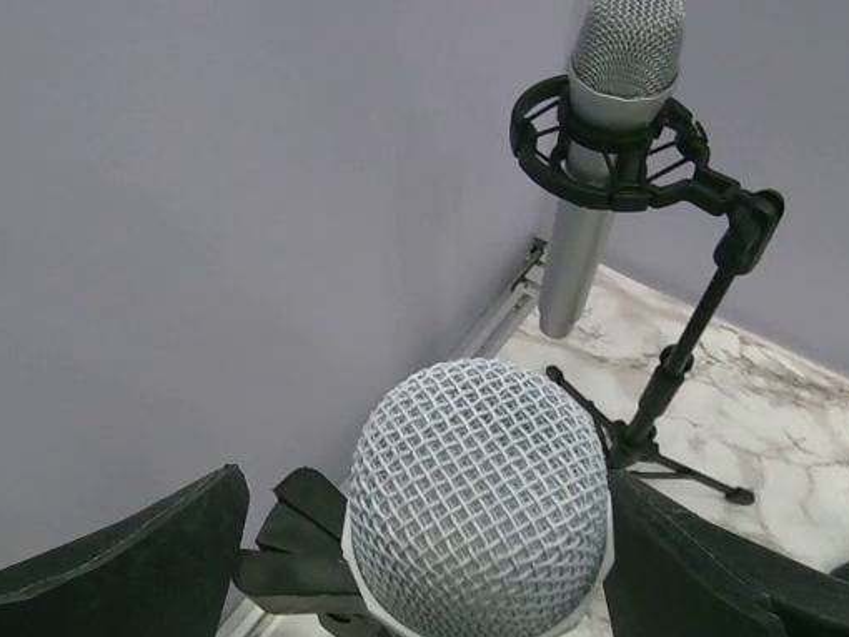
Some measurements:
Quick one: fingertip distance to the grey microphone at (625, 54)?
A: 0.22 metres
B: 0.59 metres
C: 0.36 metres
Answer: A
how far till the fingertips are even with the black clip stand at (754, 212)
A: 0.03 metres
B: 0.09 metres
C: 0.17 metres
D: 0.05 metres
Answer: C
From the wrist camera view, how far is the white microphone at (476, 531) from the fingertips?
A: 0.02 metres
B: 0.04 metres
Answer: B
distance left right from fingers to the black clip stand at (754, 212)?
A: right by 0.14 metres
B: left by 0.14 metres
Answer: A
